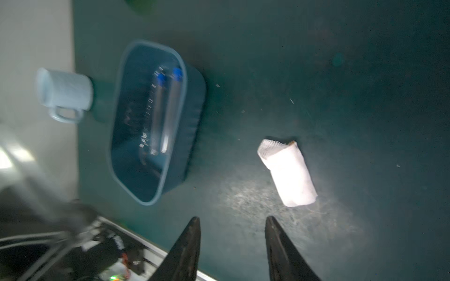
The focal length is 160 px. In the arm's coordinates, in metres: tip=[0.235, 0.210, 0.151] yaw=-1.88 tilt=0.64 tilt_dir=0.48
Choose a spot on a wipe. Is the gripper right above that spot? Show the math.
Wipe: pixel (287, 172)
Going straight down, the gripper lands at: (280, 175)
Gap right in the image: about 0.008 m
Gap up in the image: about 0.004 m
Image right, in the arm's axes = (cos(yaw), sin(yaw)) = (cos(-1.88), sin(-1.88)) = (-0.304, -0.953)
Image up, in the arm's axes = (-sin(yaw), cos(yaw)) = (0.953, -0.304)
Move = gap right * image right + gap up * image up = 0.008 * (-0.304, -0.953) + 0.004 * (0.953, -0.304) = (0.001, -0.009) m
Goal = tip + move = (0.235, 0.210) + (0.001, -0.009) = (0.236, 0.201) m
Length of the move = sqrt(0.001^2 + (-0.009)^2) = 0.009 m
Lined up (within 0.02 m)? 0.009 < 0.02, so yes
